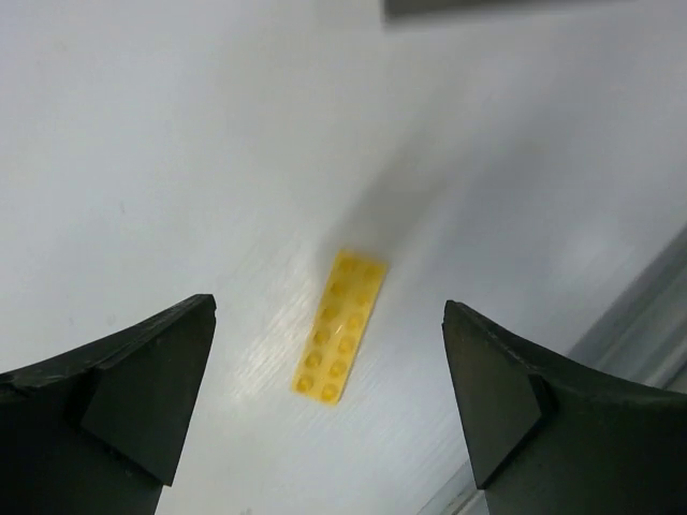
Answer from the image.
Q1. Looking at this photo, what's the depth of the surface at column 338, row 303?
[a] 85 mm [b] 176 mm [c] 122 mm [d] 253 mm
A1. [d]

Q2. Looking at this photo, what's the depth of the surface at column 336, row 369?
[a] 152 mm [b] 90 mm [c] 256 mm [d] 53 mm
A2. [c]

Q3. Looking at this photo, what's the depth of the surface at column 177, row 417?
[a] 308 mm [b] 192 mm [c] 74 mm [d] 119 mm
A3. [d]

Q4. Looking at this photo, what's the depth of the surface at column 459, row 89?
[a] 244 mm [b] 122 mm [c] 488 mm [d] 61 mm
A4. [a]

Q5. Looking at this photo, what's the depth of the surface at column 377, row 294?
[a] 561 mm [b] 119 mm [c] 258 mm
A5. [c]

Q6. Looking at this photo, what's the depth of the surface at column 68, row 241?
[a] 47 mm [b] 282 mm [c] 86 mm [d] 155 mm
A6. [b]

